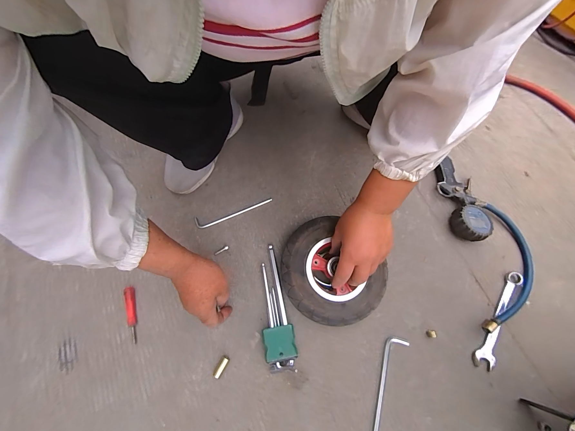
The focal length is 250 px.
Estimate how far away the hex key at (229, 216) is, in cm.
50.2
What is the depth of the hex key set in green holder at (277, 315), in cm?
43.3
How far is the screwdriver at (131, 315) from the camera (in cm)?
42.3
